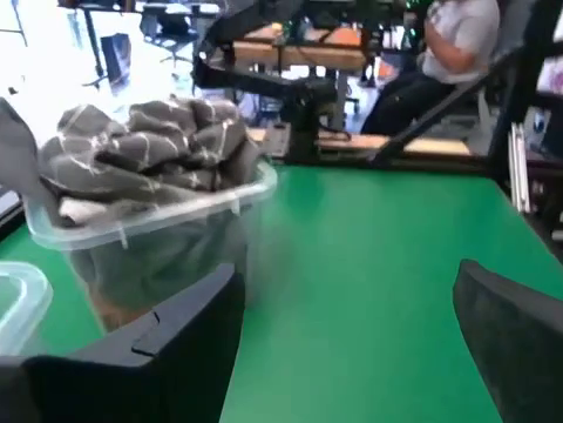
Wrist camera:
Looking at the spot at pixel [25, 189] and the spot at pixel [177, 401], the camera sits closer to the spot at pixel [177, 401].
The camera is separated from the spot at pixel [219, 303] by 0.084 meters.
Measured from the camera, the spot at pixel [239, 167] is 0.363 meters away.
